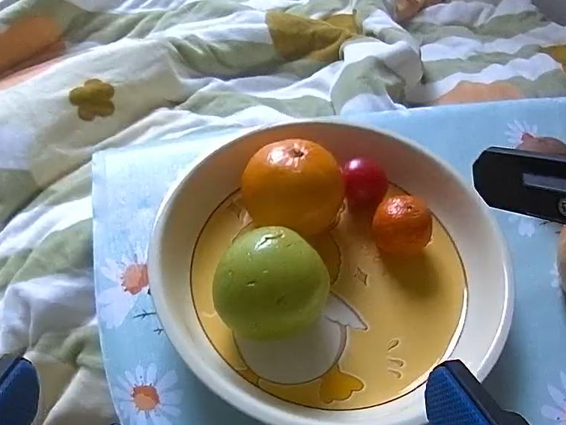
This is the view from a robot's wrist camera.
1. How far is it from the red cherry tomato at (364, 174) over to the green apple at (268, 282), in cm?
approximately 11.0cm
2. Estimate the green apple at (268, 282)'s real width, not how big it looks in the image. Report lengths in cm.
approximately 5.4cm
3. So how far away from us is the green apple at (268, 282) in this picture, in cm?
approximately 20.3cm
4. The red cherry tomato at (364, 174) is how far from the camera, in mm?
approximately 273mm
